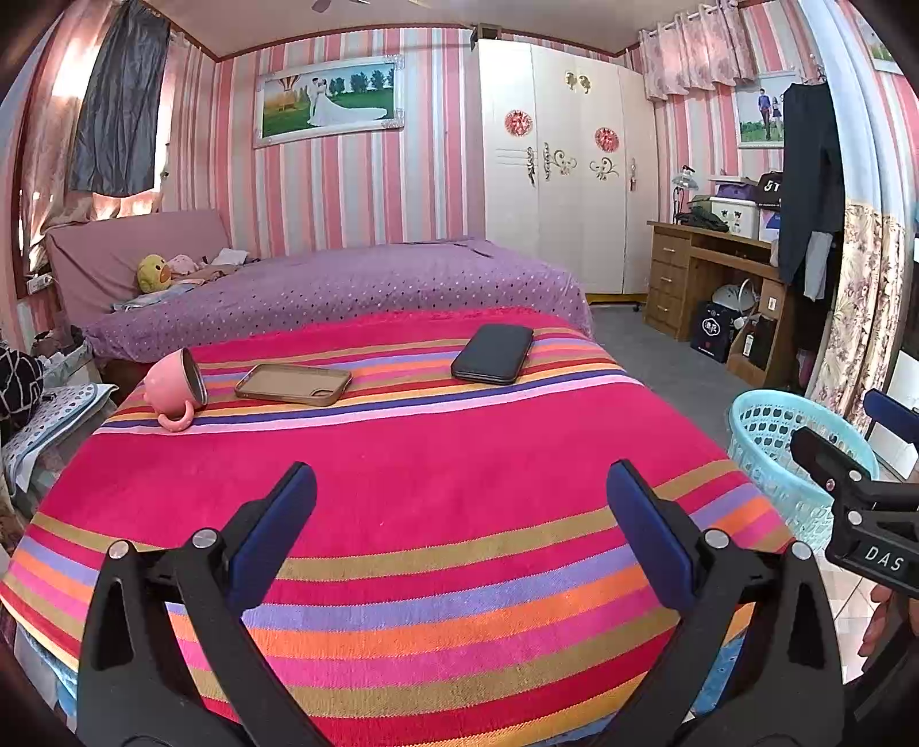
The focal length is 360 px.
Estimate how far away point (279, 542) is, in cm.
7.9
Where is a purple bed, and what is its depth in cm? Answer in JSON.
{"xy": [345, 288], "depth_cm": 111.8}
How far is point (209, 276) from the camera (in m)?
1.732
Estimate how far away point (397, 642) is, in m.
0.143
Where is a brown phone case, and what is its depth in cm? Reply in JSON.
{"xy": [293, 384], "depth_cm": 40.8}
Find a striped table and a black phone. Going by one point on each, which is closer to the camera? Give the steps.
Striped table: at (431, 460), depth ≈ 28.4 cm
Black phone: at (493, 352), depth ≈ 45.0 cm
Compare the depths: 28.4 < 45.0
Answer: striped table
